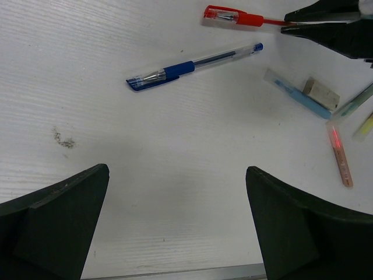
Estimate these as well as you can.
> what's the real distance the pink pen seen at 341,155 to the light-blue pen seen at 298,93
5.0in.
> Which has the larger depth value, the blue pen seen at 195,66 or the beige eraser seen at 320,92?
The beige eraser.
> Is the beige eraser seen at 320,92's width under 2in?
Yep.
